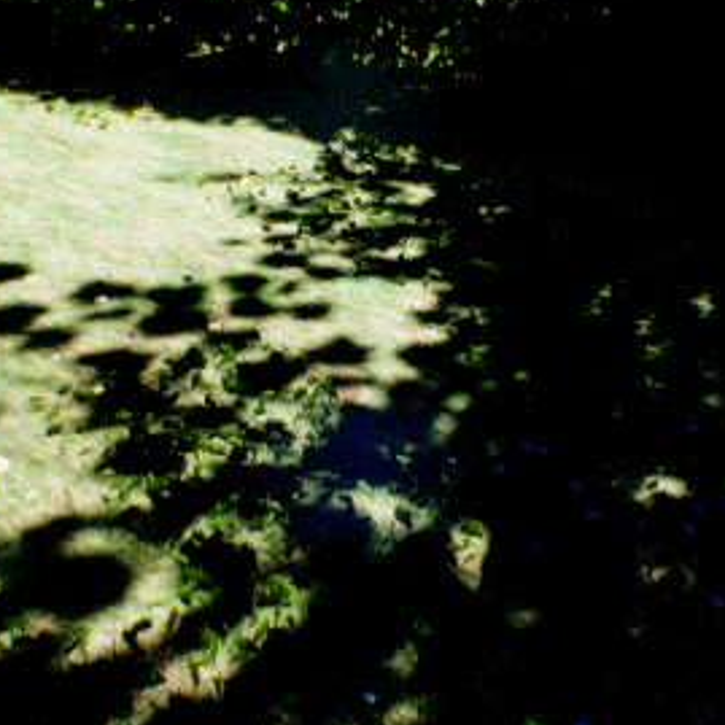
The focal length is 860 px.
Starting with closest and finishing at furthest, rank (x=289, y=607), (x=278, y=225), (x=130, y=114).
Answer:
(x=289, y=607) < (x=278, y=225) < (x=130, y=114)

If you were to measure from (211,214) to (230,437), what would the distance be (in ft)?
9.67

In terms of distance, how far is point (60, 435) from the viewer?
449cm

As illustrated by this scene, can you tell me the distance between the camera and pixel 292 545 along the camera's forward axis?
4.04 metres

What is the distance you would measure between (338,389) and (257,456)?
31.2 inches

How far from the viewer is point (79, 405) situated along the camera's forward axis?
4705 millimetres

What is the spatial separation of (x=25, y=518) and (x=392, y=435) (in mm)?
1882

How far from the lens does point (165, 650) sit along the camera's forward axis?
3541 millimetres

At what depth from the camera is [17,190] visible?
683cm

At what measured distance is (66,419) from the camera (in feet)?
15.1

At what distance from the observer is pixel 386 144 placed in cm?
892

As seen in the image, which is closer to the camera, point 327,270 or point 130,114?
point 327,270

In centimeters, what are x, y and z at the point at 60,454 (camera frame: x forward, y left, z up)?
(437, 152, -43)

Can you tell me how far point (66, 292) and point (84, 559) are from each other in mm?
2368

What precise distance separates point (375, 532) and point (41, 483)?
1.61 meters

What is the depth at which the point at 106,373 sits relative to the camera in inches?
196

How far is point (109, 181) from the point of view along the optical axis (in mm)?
7216

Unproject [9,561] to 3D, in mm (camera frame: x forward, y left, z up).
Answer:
(3748, 1498, -813)

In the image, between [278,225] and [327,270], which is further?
[278,225]

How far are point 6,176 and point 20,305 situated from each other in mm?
2080

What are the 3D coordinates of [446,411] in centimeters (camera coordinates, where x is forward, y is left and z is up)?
(516, -48, -25)

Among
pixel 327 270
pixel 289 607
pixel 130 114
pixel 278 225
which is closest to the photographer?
pixel 289 607

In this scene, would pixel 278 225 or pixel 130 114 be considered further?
pixel 130 114
